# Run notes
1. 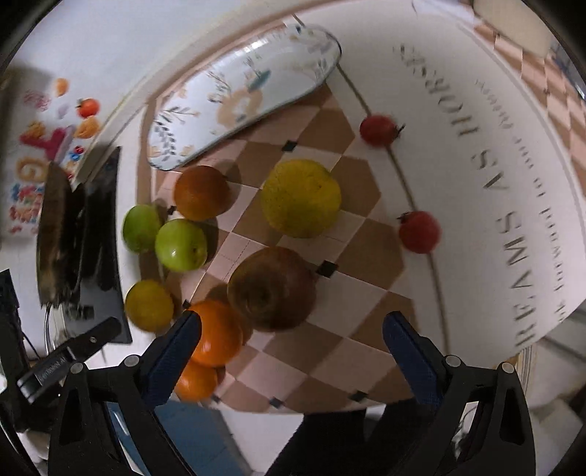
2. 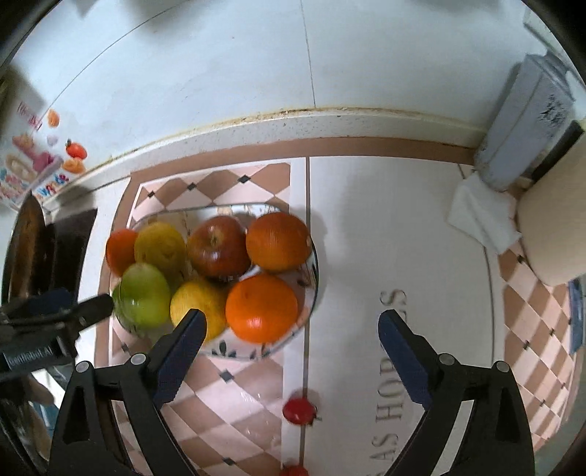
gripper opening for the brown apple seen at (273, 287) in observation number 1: 5.9 centimeters
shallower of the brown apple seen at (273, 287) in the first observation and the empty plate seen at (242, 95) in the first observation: the brown apple
